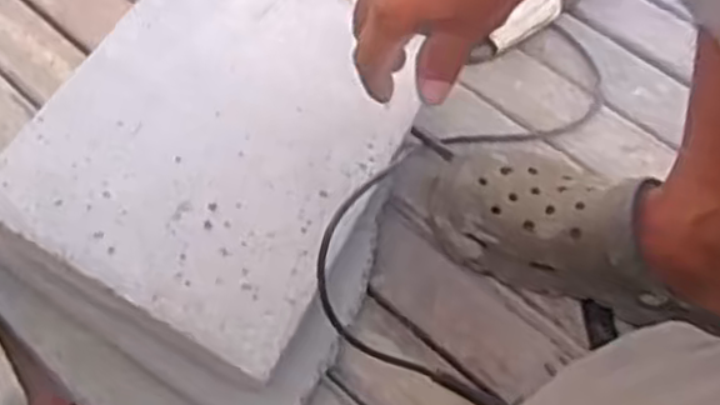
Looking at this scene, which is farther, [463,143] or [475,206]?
[463,143]

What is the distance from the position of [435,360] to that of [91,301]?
0.280 metres

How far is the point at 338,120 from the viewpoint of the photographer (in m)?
0.729

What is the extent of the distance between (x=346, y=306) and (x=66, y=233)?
0.752ft

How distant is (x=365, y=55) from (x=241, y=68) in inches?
10.71

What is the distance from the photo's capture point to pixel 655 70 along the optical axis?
94.5 centimetres

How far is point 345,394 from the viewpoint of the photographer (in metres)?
0.711

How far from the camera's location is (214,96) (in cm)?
71.1

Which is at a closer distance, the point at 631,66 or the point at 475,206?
the point at 475,206

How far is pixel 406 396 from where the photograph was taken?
0.722m

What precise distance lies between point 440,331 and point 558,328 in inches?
3.87

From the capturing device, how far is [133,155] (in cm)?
67.0

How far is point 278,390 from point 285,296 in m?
0.072

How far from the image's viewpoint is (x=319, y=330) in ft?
2.273

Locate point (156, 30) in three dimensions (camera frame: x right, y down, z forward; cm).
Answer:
(-17.8, -15.0, 74.0)

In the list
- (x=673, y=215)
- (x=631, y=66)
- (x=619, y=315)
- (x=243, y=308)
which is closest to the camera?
(x=243, y=308)

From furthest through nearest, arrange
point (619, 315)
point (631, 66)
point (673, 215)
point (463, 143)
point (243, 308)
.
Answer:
point (631, 66), point (463, 143), point (619, 315), point (673, 215), point (243, 308)

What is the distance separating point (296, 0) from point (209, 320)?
1.028 ft

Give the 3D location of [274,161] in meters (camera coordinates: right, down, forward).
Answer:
(-0.070, -0.033, 0.700)

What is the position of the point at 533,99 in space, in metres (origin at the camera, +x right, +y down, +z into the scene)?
(0.166, -0.103, 0.900)

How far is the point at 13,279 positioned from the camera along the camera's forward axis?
2.317ft

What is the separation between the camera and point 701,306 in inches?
29.20
